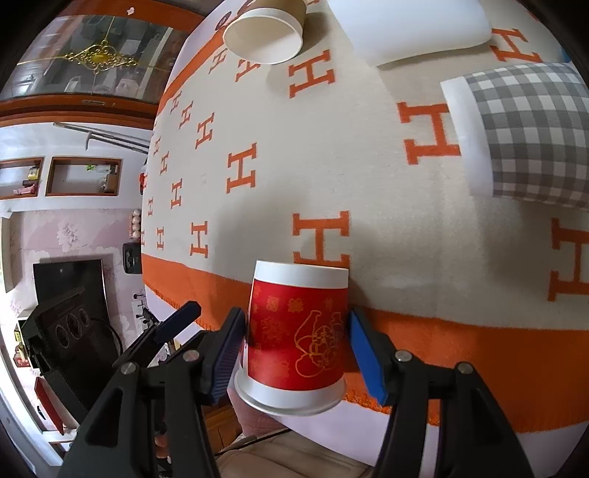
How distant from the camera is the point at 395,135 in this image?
0.112 m

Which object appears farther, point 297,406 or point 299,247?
point 299,247

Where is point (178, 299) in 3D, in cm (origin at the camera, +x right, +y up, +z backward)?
(-18.7, -7.4, -32.2)

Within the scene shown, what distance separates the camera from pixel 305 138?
0.155m

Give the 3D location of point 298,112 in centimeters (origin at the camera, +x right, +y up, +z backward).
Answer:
(0.3, 11.4, -15.7)

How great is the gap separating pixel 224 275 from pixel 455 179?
0.218m

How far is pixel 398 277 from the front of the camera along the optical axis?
0.389 feet

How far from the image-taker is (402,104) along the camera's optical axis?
106 mm

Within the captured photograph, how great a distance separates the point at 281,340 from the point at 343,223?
80 mm

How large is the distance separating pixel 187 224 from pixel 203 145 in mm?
111

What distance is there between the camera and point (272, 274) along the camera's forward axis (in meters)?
0.111

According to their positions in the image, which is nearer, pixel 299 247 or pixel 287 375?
pixel 287 375

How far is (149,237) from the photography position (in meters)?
0.430

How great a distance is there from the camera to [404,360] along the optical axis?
73 millimetres

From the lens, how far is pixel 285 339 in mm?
102

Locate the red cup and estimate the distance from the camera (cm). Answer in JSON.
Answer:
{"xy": [296, 327], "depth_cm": 10.3}

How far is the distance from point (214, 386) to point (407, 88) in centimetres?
18.7
